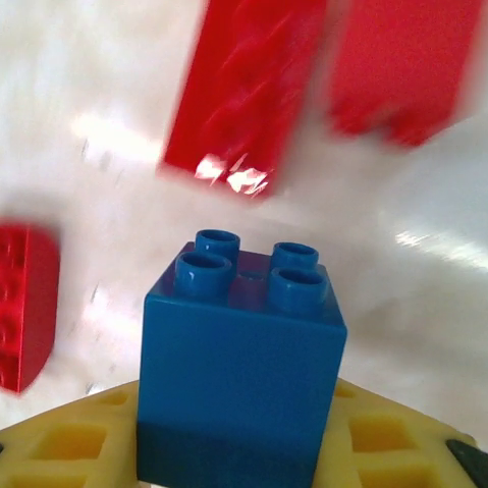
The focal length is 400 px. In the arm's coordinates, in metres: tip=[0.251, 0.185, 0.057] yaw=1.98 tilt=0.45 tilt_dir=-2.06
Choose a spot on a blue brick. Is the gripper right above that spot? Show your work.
Blue brick: pixel (237, 366)
Going straight down, the gripper lands at: (214, 399)
Offset right in the image ≈ 0.012 m
Offset up in the image ≈ 0.020 m
Image right, in the arm's axes = (cos(yaw), sin(yaw)) = (cos(1.98), sin(1.98)) = (-0.398, 0.917)
Image up, in the arm's axes = (-sin(yaw), cos(yaw)) = (-0.917, -0.398)
Move = offset right × image right + offset up × image up = 0.012 × (-0.398, 0.917) + 0.020 × (-0.917, -0.398) = (-0.023, 0.003) m
Goal = tip + move = (0.251, 0.185) + (-0.023, 0.003) = (0.228, 0.188) m
Length of the move = √((-0.023)² + 0.003²) = 0.023 m
Lined up (within 0.02 m)? 0.023 ≥ 0.02, so no
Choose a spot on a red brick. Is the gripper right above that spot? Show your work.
Red brick: pixel (3, 305)
Going straight down, the gripper lands at: (214, 399)
Offset right in the image ≈ -0.087 m
Offset up in the image ≈ 0.010 m
Image right, in the arm's axes = (cos(yaw), sin(yaw)) = (cos(1.98), sin(1.98)) = (-0.398, 0.917)
Image up, in the arm's axes = (-sin(yaw), cos(yaw)) = (-0.917, -0.398)
Move = offset right × image right + offset up × image up = -0.087 × (-0.398, 0.917) + 0.010 × (-0.917, -0.398) = (0.025, -0.084) m
Goal = tip + move = (0.251, 0.185) + (0.025, -0.084) = (0.276, 0.101) m
Length of the move = √(0.025² + (-0.084)²) = 0.088 m
Lined up (within 0.02 m)? 0.088 ≥ 0.02, so no
